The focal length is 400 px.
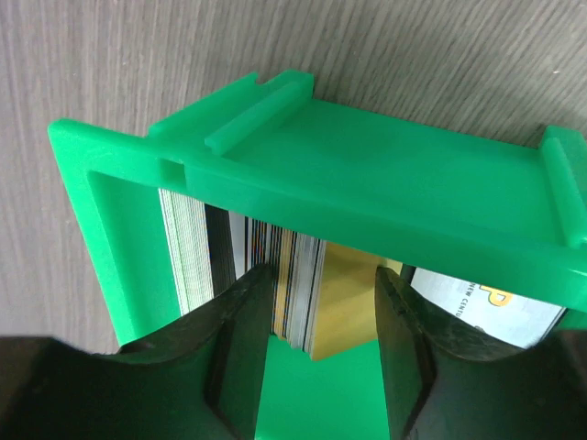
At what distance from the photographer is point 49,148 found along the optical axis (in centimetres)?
22.9

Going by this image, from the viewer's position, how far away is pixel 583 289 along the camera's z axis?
6.3 cm

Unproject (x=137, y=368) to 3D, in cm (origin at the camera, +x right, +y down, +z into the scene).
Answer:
(-1.8, 1.7, 4.7)

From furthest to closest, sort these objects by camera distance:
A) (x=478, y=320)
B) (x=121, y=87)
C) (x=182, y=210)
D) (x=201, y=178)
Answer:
1. (x=121, y=87)
2. (x=478, y=320)
3. (x=182, y=210)
4. (x=201, y=178)

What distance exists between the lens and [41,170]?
0.793 ft

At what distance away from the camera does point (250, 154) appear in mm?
96

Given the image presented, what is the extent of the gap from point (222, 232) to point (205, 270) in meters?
0.015

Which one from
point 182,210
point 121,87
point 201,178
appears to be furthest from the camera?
point 121,87

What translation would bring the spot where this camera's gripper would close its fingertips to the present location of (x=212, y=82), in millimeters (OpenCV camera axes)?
(-44, -75, 15)

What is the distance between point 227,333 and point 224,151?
0.039 meters

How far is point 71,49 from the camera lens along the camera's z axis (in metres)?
0.184

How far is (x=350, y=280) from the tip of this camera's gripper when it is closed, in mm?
12

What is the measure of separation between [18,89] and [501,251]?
0.238m

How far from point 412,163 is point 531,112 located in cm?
5.4

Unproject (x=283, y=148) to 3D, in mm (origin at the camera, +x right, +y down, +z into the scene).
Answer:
(-2, -18, 102)

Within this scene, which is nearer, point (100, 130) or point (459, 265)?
point (459, 265)

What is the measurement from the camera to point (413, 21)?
122 mm

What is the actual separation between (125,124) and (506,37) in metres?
0.166

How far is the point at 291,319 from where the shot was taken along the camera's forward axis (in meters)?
0.158

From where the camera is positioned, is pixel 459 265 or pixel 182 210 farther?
pixel 182 210

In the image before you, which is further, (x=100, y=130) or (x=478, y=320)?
(x=478, y=320)

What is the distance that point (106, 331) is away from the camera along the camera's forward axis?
323mm

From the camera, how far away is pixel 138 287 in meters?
0.129

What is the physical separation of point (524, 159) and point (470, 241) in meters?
0.061

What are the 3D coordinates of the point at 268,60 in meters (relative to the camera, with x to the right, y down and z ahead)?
(-0.009, -0.060, 0.149)

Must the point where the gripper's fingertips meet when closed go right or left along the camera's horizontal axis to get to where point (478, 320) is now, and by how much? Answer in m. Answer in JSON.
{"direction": "right", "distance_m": 0.063}

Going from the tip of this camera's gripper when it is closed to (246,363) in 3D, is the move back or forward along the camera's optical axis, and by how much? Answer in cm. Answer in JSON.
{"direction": "back", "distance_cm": 5.4}
